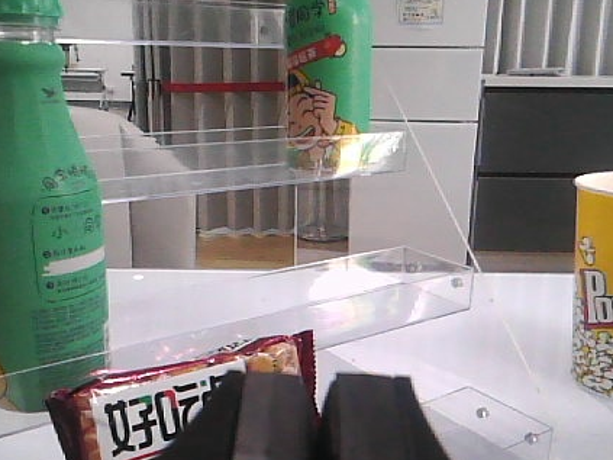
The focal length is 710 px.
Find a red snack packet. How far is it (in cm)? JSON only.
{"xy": [116, 421], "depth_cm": 33.3}
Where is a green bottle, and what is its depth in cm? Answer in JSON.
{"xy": [29, 185], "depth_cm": 33.5}
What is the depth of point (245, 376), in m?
0.110
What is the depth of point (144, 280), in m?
0.899
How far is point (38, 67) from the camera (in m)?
0.333
